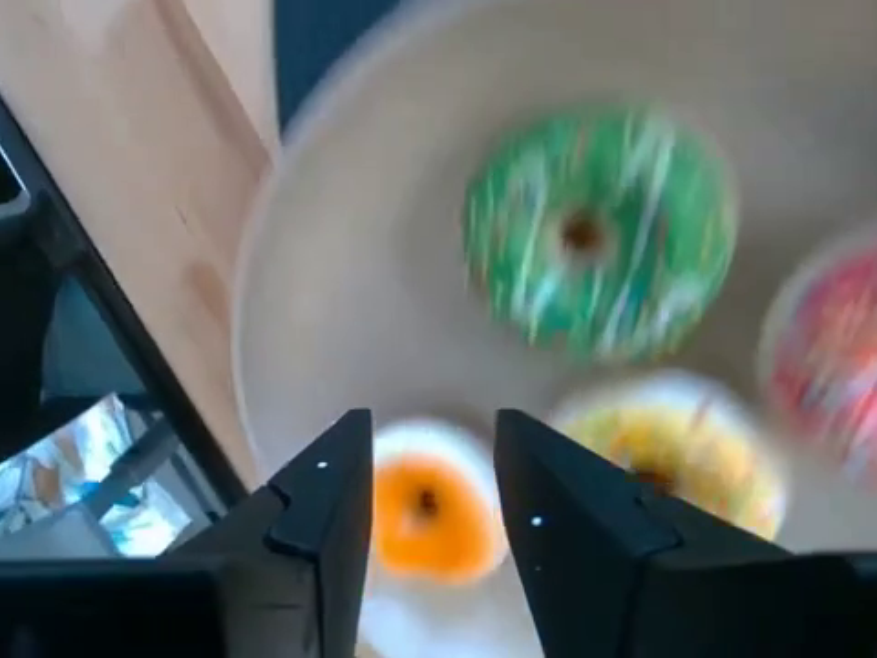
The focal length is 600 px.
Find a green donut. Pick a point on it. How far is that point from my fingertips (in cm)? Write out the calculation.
Where the fingertips would meet: pixel (444, 433), depth ≈ 10.9 cm
Green donut: pixel (602, 209), depth ≈ 10.2 cm
Forward = object depth - fingertip depth = 10.2 - 10.9 = -0.7 cm
Right of the fingertips ≈ 2.6 cm
Down from the fingertips ≈ -4.0 cm
Straight-line distance = √(forward² + right² + down²) = √((-0.7)² + 2.6² + (-4.0)²) = 4.8 cm
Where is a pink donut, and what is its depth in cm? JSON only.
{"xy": [861, 339], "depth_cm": 9.2}
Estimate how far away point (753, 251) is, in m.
0.105
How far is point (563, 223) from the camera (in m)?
0.106
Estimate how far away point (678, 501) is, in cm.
7.0
